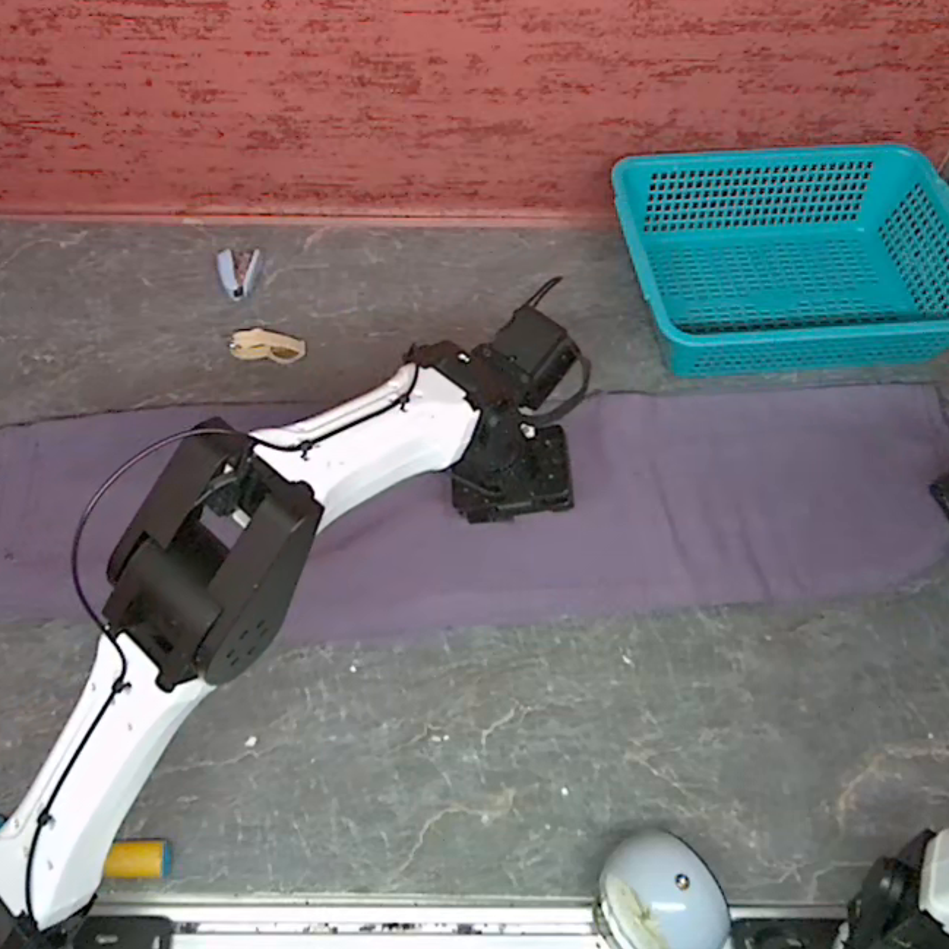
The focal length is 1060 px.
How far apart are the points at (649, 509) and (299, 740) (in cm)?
38.5
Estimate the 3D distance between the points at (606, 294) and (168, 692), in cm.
72.6
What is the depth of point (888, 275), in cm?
118.5
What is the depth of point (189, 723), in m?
0.877
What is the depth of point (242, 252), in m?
1.192
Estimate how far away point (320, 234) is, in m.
1.237
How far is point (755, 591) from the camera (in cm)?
94.7
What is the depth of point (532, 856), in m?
0.813
